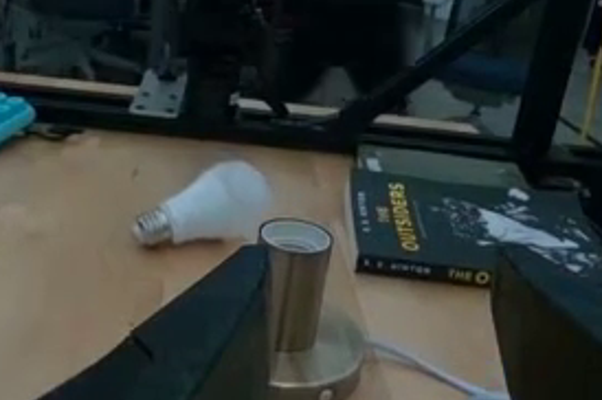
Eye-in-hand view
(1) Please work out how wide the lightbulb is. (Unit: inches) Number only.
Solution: 1.7
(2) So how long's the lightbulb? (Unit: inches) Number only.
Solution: 3.2
